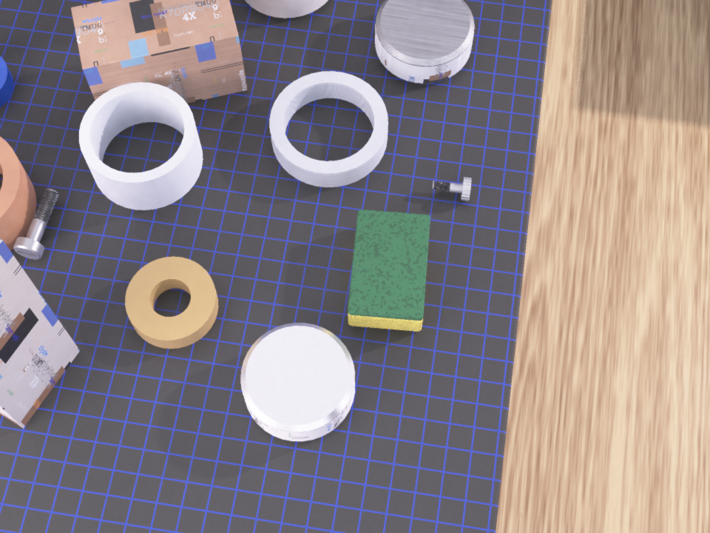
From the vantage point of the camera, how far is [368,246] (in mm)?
855

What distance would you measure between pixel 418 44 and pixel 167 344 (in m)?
0.33

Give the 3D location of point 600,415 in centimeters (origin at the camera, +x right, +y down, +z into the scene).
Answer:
(35.3, 21.5, 157.2)

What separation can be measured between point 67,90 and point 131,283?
0.20 m

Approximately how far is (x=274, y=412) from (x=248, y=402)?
0.071 ft

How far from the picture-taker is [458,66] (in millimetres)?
941

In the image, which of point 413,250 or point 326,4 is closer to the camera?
point 413,250

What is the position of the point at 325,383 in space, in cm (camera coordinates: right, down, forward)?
(-2.2, 8.6, 80.5)

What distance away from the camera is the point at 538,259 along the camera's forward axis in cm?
167.2

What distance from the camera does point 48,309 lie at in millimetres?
768

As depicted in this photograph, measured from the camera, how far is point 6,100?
0.94 m

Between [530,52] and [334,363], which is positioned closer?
[334,363]

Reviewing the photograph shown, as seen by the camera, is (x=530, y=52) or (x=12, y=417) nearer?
(x=12, y=417)

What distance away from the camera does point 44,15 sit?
98.1 centimetres

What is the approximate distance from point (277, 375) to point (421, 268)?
140 millimetres

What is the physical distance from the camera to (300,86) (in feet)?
3.02

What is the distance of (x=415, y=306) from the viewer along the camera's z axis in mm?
834
